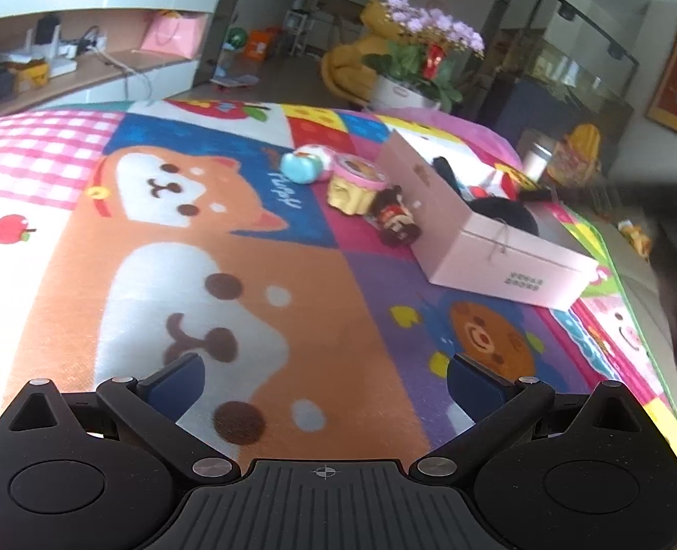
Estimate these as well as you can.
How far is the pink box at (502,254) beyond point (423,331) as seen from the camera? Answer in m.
0.04 metres.

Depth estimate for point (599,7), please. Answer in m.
2.42 metres.

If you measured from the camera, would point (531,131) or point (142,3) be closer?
Point (142,3).

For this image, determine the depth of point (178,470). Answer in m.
0.06 metres.

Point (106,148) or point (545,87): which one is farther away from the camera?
Point (545,87).

